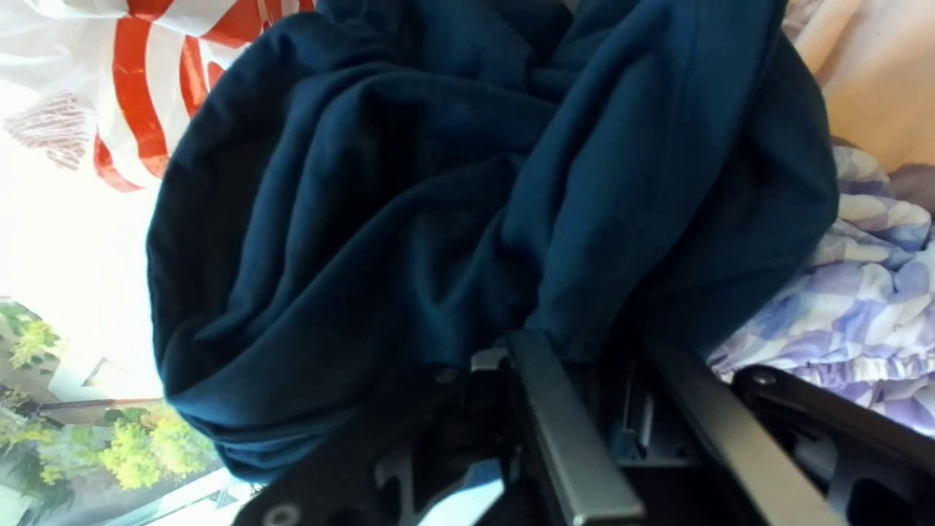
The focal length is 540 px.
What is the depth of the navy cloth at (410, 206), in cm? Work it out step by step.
Actual size ≈ 21.0 cm
Endpoints: (149, 282), (816, 89)
Size in the image = √((816 − 149)² + (282 − 89)²) = 694 px
Depth = focal length × actual size ÷ size in the image = 540 × 21.0 ÷ 694 = 16.3 cm
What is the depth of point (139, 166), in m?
0.390
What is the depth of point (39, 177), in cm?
45.7
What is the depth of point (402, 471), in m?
0.094
